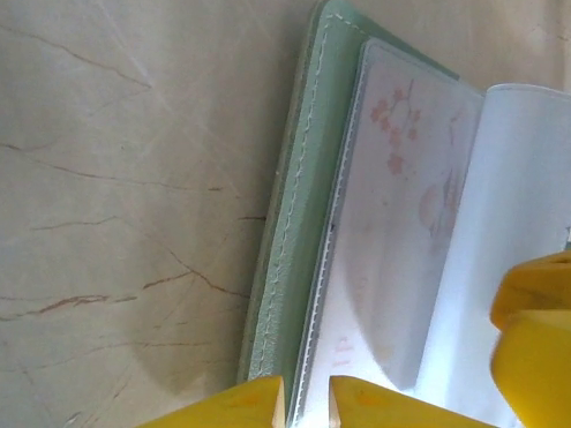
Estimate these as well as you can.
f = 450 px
Based on this photo, what's the distance between the surface at (312, 208) and the surface at (28, 127)? Answer in a sentence. Answer: As the crow flies, the surface at (312, 208) to the surface at (28, 127) is 0.054 metres.
Okay, the surface at (165, 100) versus the surface at (557, 2): which one's closer to the camera? Answer in a sentence. Answer: Of the surface at (165, 100) and the surface at (557, 2), the shallower in depth is the surface at (165, 100).
Tell me how far it is between the surface at (299, 51) and the surface at (446, 373). Answer in a sentence. Answer: The straight-line distance between the surface at (299, 51) and the surface at (446, 373) is 0.099 metres.
Tell me the distance from the camera to the surface at (446, 373). Answer in a sentence. Answer: The camera sees the surface at (446, 373) at a depth of 0.130 metres.
I need the depth offset of the surface at (423, 246) relative to the surface at (312, 208), please. Answer in a sentence. Answer: How much farther the surface at (423, 246) is than the surface at (312, 208) from the camera: 0.024 metres.
Tell me how far it is between the surface at (557, 2) and the surface at (165, 100). Answer in a sentence. Answer: The distance of the surface at (557, 2) from the surface at (165, 100) is about 0.161 metres.
i need the depth for the surface at (28, 127)
Answer in a sentence. Answer: The z-distance from the camera to the surface at (28, 127) is 0.071 metres.
